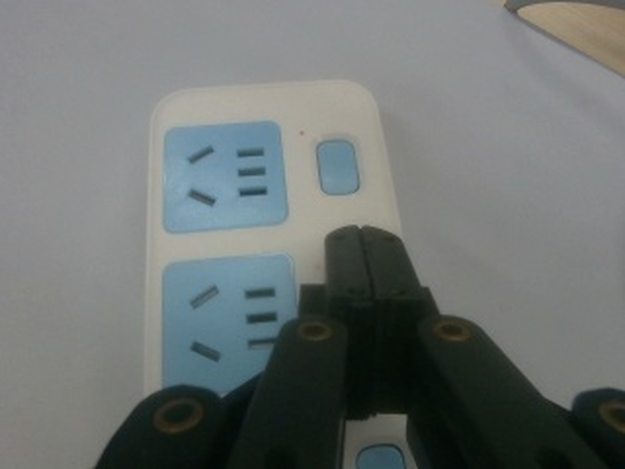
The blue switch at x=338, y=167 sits 12.5 centimetres from the camera.
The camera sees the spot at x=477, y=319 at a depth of 14.0 centimetres.
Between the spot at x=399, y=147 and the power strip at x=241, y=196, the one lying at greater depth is the spot at x=399, y=147.
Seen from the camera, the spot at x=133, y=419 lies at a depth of 5.6 centimetres.
